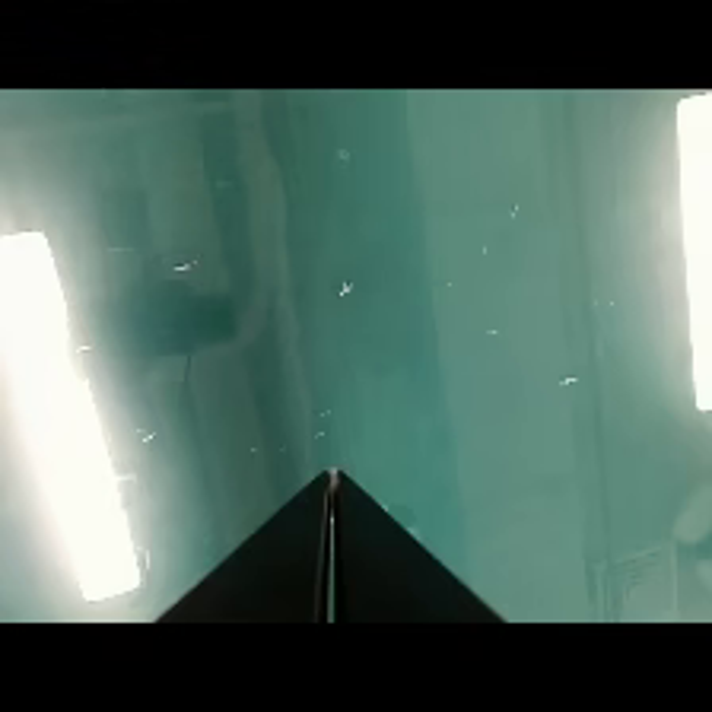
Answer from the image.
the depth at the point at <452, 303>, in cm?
38.3 centimeters
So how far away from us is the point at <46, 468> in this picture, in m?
0.352 meters
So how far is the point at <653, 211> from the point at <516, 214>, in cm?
7.9 centimeters
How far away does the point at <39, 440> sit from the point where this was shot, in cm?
34.8 centimeters
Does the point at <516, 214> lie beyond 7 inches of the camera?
yes
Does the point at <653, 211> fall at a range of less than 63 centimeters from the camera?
yes
